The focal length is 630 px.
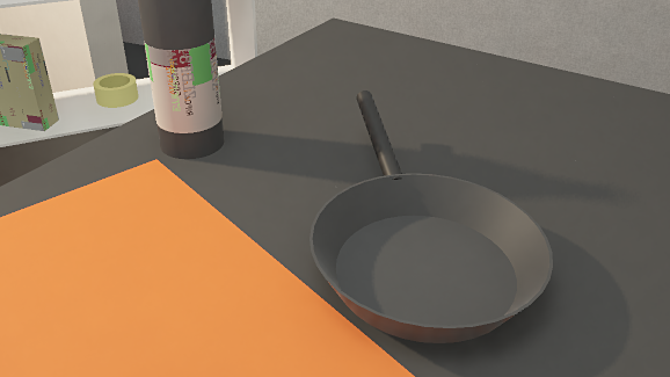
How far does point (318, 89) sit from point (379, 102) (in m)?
0.107

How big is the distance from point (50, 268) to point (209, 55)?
312mm

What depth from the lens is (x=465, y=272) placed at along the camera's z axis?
2.151 ft

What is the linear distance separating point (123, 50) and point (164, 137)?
2135 mm

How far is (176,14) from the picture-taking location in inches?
28.59

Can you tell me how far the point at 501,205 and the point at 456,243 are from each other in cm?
6.5

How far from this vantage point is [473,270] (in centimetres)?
65.7

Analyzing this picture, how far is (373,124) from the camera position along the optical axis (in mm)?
797

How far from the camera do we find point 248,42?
1.572 meters

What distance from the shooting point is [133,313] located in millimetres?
605

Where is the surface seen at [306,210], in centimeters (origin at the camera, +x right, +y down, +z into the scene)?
(-3.4, 2.6, 74.7)

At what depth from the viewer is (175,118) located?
803 millimetres

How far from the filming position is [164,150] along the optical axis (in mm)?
846

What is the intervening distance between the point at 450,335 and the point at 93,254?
1.258 ft

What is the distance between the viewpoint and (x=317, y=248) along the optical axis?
62.9 cm

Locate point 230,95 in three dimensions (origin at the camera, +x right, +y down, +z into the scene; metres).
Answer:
(-0.168, -0.149, 0.998)

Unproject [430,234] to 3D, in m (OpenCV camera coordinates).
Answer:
(0.107, 0.051, 0.706)
